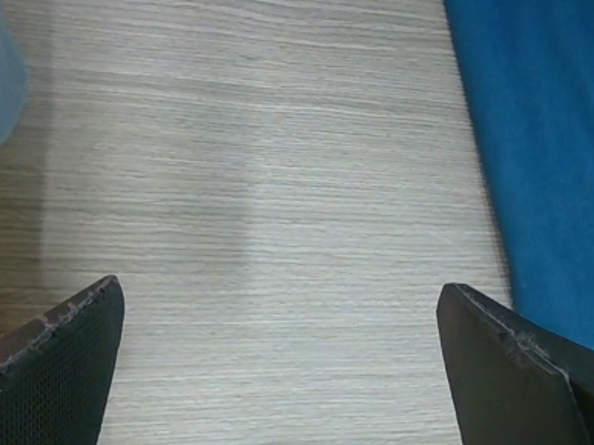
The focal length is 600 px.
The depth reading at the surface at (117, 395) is 311 millimetres.
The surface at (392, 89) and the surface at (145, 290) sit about 176 millimetres from each other.
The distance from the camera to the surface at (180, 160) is 314 millimetres.
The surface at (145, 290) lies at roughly 312 millimetres from the camera.
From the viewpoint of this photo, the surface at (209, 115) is 317 millimetres away.
